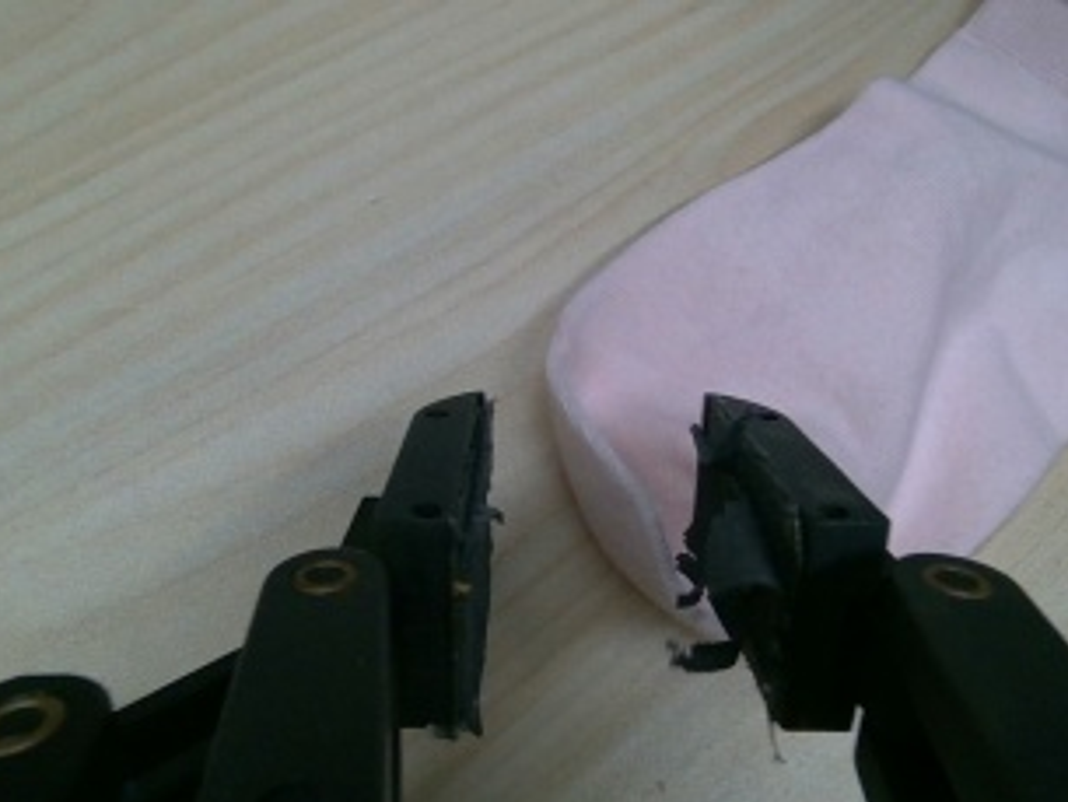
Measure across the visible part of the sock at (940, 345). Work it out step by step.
Actual span ≈ 7.5 cm
Edges: (804, 142), (1032, 482)
Apparent span = sqrt((1032 - 804)^2 + (482 - 142)^2) = 409 px
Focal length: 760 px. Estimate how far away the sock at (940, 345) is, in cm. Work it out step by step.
Distance from the camera = focal length * actual span / apparent span = 760 * 7.5 / 409 = 13.9 cm
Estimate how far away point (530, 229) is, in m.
0.139
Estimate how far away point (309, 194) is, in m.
0.135
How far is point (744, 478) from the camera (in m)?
0.086
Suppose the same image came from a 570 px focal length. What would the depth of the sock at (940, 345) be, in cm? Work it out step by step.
Distance from the camera = focal length * actual span / apparent span = 570 * 7.5 / 409 = 10.5 cm
